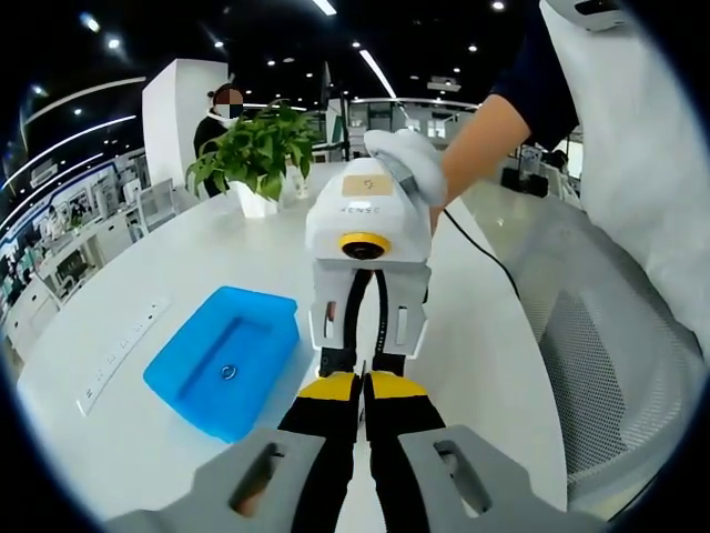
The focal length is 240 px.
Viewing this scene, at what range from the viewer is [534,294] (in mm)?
295

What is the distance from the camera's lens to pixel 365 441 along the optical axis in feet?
0.52

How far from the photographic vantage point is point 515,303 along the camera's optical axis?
0.29m

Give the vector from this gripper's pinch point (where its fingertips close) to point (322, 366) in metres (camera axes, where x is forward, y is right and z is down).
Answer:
(0.038, -0.030, 0.012)

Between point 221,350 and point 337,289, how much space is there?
0.635 ft

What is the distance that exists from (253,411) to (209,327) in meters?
0.13

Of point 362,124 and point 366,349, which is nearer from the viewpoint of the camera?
point 366,349

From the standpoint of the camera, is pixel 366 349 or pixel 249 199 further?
pixel 249 199

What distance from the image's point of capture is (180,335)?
19.8 cm

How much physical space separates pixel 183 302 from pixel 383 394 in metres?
0.39

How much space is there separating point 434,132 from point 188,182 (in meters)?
5.89

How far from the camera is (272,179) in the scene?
538mm

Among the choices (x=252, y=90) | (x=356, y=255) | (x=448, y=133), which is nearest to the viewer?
(x=356, y=255)

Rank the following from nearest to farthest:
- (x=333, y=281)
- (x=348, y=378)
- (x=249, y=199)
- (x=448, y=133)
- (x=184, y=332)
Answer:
(x=348, y=378) → (x=333, y=281) → (x=184, y=332) → (x=249, y=199) → (x=448, y=133)

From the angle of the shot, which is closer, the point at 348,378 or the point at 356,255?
the point at 348,378

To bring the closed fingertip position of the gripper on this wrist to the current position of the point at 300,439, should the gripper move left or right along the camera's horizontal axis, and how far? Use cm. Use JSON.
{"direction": "left", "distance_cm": 2.1}

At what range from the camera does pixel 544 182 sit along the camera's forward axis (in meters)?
3.61

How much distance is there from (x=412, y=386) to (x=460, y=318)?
8.79 inches

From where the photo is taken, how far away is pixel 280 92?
3928 millimetres

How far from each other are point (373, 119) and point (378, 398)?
6.12 m

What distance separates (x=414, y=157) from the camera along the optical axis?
0.11 meters

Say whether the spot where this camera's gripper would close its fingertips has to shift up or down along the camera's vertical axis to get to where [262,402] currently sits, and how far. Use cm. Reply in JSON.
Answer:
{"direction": "down", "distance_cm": 7.4}

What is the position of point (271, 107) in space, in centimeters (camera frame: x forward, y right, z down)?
(50.0, -24.2, -43.8)

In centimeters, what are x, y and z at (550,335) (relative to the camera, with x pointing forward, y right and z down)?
(23.3, 26.4, 9.5)

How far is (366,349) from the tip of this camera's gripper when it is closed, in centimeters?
13.9

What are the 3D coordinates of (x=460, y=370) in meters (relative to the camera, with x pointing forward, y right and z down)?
(0.215, 0.108, 0.110)

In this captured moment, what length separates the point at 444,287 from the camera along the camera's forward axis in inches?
13.28
